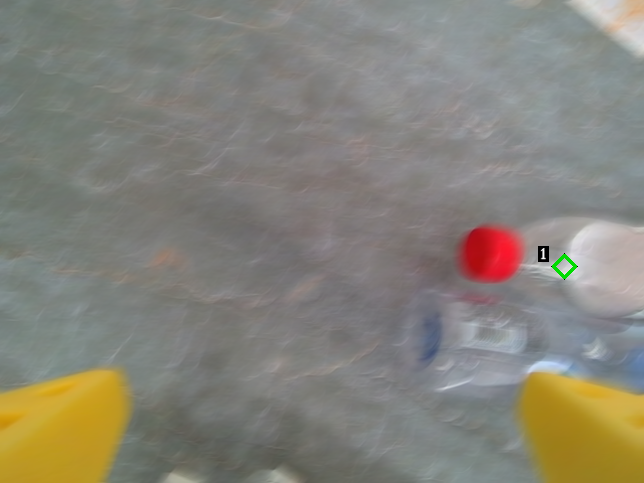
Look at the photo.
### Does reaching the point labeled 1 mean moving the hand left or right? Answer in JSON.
{"value": "right"}

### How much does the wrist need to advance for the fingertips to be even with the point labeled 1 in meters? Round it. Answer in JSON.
{"value_m": 0.13}

